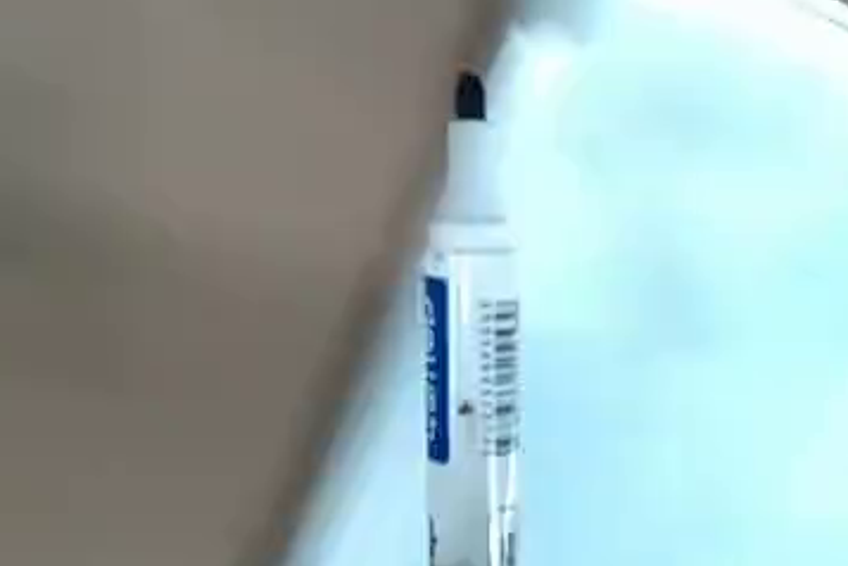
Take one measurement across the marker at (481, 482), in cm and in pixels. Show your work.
Physical size ≈ 1.4 cm
Opposite edges: (426, 482), (516, 482)
Size in pixels = 516 − 426 = 90 px
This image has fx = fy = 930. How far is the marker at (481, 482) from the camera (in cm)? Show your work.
Depth = focal length × physical size ÷ size in pixels = 930 × 1.4 ÷ 90 = 14.5 cm
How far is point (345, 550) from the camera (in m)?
0.346
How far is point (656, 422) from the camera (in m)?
0.349
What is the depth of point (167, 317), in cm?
28.4
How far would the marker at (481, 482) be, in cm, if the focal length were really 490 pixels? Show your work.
Depth = focal length × physical size ÷ size in pixels = 490 × 1.4 ÷ 90 = 7.6 cm
